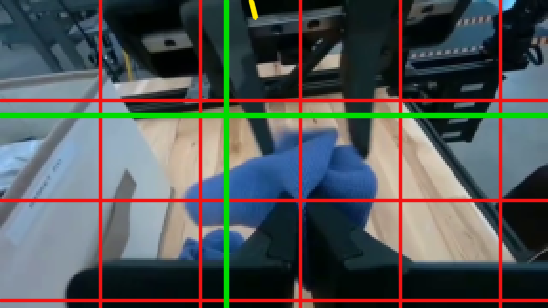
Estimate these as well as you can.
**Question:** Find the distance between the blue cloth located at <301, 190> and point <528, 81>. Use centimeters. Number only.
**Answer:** 285

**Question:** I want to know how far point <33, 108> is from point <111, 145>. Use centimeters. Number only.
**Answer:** 14

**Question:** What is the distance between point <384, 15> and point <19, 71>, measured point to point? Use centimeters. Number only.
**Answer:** 375

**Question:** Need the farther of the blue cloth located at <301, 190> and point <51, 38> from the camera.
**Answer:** point <51, 38>

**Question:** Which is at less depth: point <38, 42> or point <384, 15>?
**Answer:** point <384, 15>

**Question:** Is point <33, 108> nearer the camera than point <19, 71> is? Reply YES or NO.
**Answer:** YES.

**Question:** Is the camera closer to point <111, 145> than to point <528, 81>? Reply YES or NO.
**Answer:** YES.

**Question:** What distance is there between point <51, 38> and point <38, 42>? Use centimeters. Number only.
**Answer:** 13

